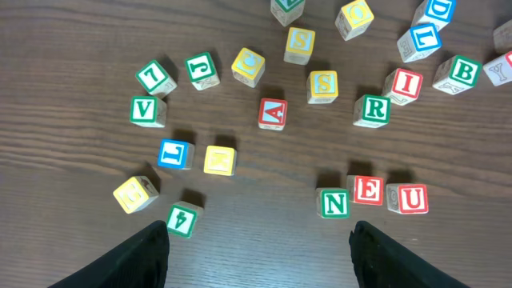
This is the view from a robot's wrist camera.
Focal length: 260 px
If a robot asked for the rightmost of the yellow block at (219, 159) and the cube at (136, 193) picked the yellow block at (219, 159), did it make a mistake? No.
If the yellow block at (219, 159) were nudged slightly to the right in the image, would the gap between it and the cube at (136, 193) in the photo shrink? No.
